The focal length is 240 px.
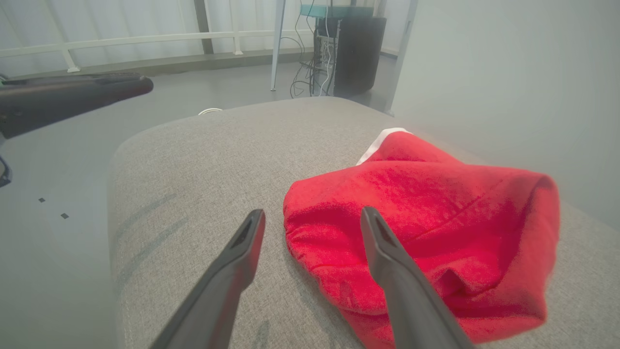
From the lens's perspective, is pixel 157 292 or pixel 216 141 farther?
pixel 216 141

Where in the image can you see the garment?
[426,228]

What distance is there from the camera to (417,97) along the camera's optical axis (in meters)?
0.661

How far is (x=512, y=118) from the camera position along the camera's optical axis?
1.636 feet

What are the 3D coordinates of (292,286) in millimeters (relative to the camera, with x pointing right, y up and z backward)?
(-13, -91, -192)

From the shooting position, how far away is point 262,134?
39.1cm

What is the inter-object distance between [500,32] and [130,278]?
72.2 cm

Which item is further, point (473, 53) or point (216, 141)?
point (473, 53)

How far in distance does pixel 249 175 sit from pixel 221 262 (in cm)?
22.8

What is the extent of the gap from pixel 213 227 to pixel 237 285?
0.582 feet

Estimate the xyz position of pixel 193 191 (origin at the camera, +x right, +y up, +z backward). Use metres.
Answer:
(-0.135, -0.021, -0.276)

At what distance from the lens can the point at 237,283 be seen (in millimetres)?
78

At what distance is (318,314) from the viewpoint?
0.176m

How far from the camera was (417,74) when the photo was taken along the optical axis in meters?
0.639

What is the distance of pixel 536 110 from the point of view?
461 millimetres

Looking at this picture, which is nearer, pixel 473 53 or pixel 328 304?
pixel 328 304

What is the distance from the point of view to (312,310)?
7.00 inches

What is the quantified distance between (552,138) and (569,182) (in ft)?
0.298
